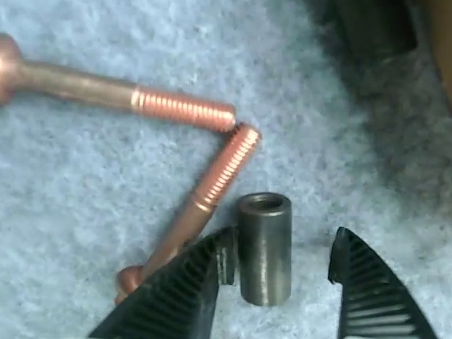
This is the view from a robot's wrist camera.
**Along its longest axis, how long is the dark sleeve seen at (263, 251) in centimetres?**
3.6

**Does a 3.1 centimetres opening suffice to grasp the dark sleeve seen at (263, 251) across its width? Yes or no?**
Yes

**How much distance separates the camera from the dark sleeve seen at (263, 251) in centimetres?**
10.7

